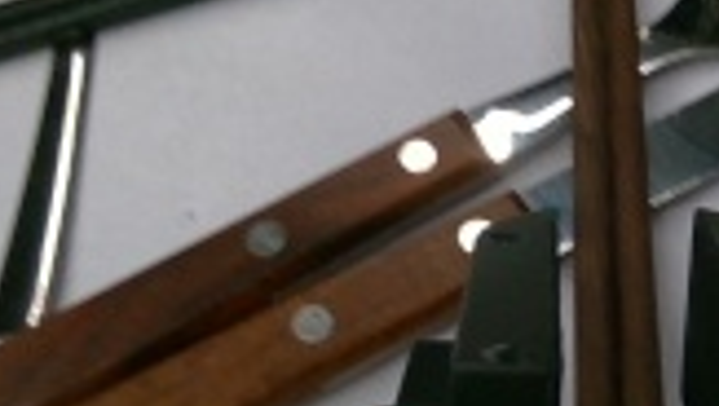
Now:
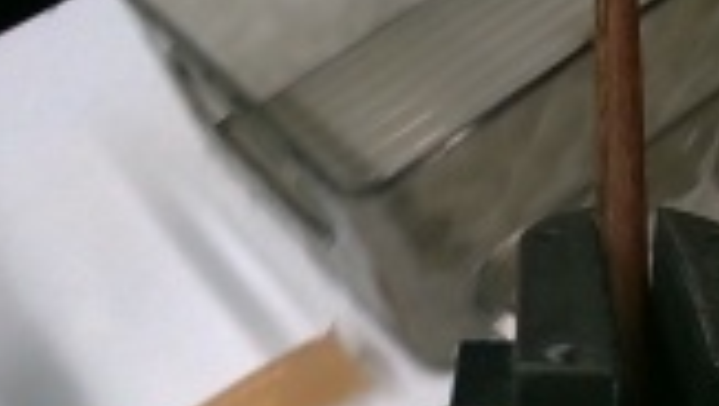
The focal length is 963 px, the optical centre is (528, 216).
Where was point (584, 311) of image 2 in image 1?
on the gripper
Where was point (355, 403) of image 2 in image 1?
out of view
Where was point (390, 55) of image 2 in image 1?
out of view
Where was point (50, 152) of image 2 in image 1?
out of view
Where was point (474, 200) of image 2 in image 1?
out of view
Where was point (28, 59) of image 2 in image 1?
out of view
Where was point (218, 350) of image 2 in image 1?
out of view
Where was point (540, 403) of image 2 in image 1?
on the gripper
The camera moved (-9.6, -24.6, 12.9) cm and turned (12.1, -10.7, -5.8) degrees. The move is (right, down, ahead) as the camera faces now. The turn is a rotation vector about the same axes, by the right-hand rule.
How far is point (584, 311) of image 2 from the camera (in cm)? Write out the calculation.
In image 1: it moves with the camera, so can't triangulate
Depth by eye ≈ 8.1 cm
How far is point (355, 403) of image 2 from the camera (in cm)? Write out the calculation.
In image 1: out of view, so can't triangulate
Depth by eye ≈ 26.6 cm
